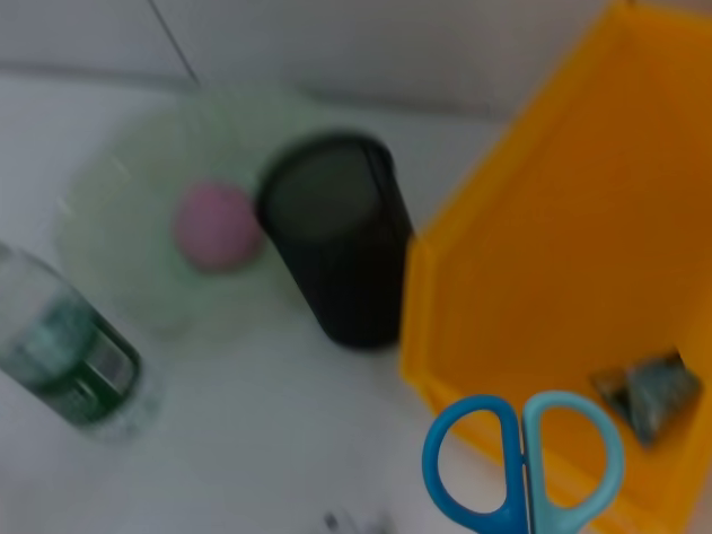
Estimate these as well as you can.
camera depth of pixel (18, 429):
0.489 m
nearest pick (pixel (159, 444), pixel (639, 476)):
pixel (639, 476)
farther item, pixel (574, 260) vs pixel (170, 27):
pixel (170, 27)
